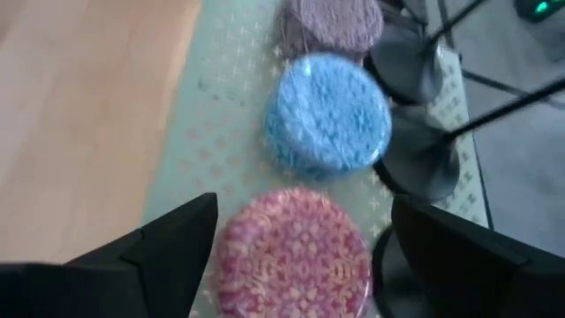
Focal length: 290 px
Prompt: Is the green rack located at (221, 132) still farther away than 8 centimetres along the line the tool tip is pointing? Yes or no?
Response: yes

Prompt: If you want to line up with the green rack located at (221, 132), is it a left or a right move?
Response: left

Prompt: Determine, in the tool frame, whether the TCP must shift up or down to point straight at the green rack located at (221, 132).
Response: down

